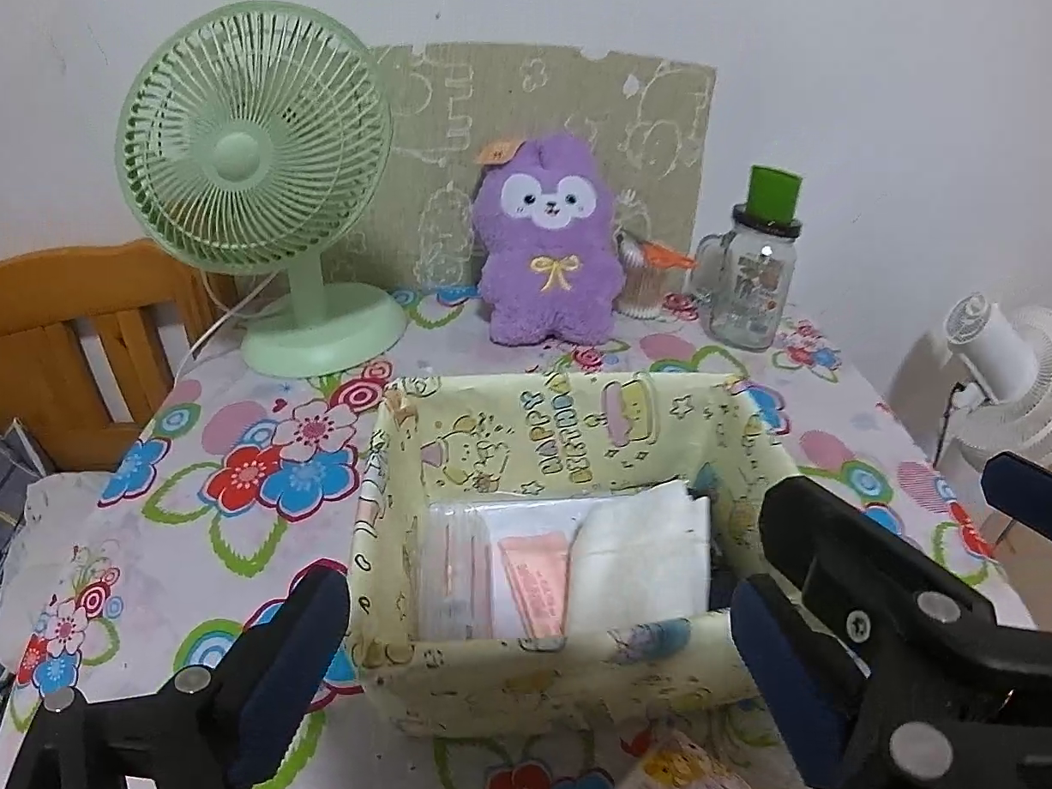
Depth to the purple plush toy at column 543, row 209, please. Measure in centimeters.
47 centimeters
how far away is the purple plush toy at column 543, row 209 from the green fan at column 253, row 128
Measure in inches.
11 inches
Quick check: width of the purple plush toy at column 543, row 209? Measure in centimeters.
12 centimeters
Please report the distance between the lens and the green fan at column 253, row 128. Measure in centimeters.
27 centimeters
